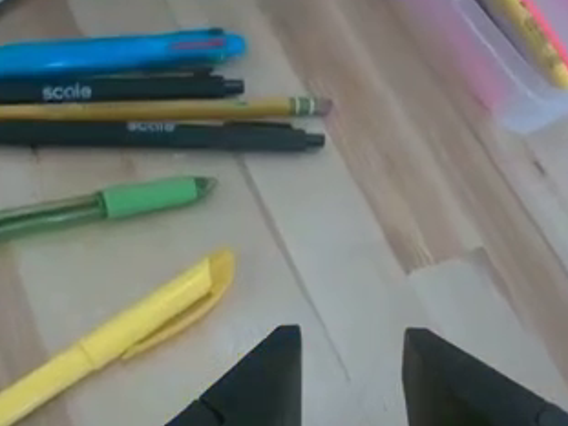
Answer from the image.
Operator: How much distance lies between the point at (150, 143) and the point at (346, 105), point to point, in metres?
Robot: I'd say 0.097 metres.
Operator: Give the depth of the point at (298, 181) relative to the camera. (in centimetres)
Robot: It's about 25.3 centimetres away.
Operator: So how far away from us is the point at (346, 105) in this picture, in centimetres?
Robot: The camera is 28.4 centimetres from the point at (346, 105).
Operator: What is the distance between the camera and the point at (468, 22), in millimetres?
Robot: About 290 millimetres.
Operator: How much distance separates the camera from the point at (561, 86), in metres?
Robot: It's 0.317 metres away.
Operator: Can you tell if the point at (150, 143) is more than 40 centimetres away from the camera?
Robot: no
